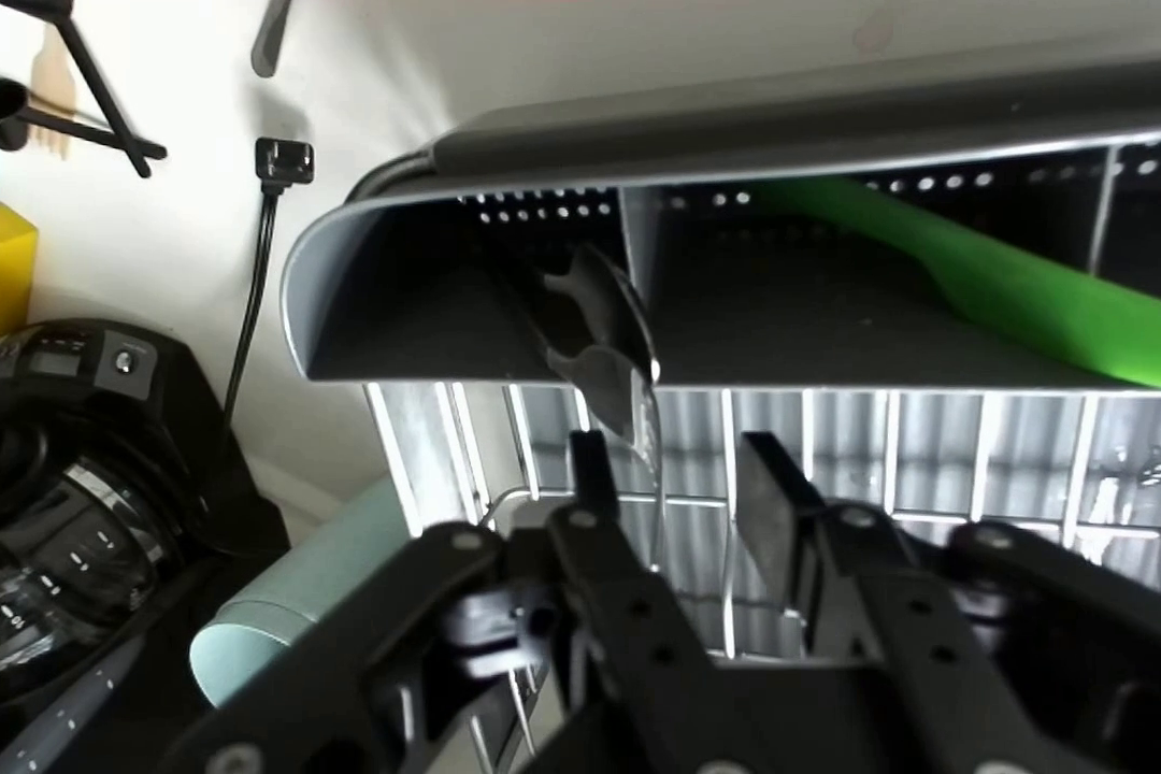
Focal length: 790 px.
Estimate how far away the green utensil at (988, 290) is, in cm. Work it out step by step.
True span ~ 1.9 cm
Edge pixels: (976, 322), (1006, 244)
Span in the image = sqrt((1006 - 976)**2 + (322 - 244)**2) = 84 px
Depth = focal length * true span / span in the image = 790 * 1.9 / 84 = 17.9 cm
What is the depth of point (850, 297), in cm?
20.8
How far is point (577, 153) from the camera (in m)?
0.178
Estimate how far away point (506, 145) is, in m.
0.197
